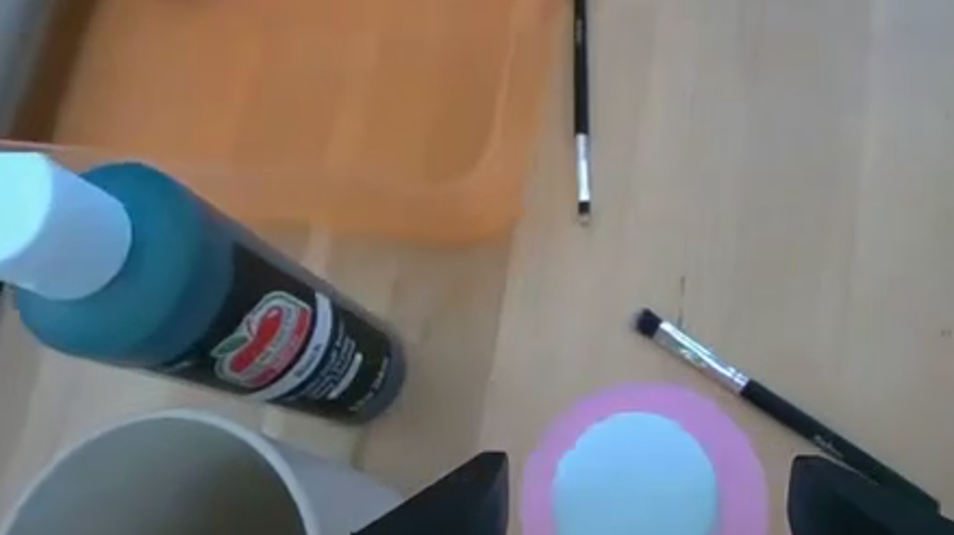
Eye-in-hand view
The way the dark teal bottle at pixel [174, 307] must go, vertically in the frame, to land at the round pale cup at pixel [144, 533] is down.
Best lateral move for the gripper to line up with the dark teal bottle at pixel [174, 307]: left.
To bring the round pale cup at pixel [144, 533] to the horizontal middle of the image, push it to the right.
